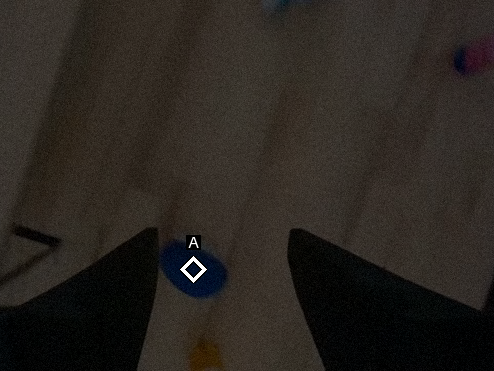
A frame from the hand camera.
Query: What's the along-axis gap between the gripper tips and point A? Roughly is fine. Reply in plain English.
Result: 6 inches.
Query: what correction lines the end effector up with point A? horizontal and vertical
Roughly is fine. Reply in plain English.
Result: Go 1 inch to the left and 4 inches down.
